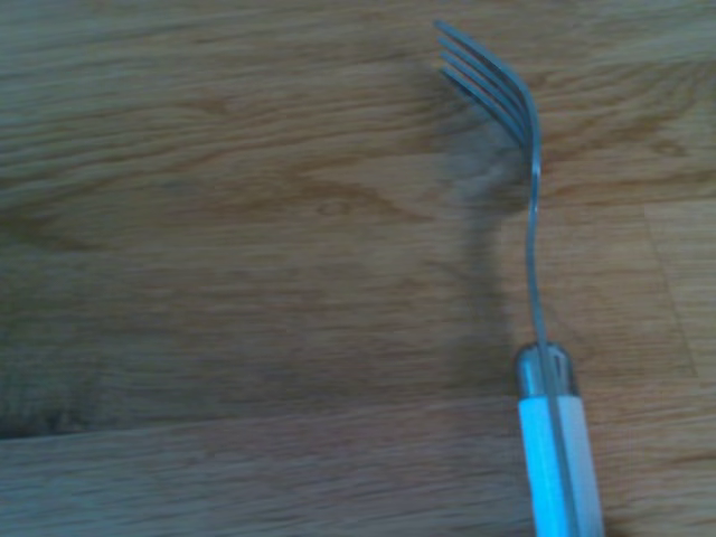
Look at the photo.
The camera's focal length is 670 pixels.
How long would a straight line from the point at [376, 365] to the point at [609, 430] be in centimetres? -> 5.9 cm
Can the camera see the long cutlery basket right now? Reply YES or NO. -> NO
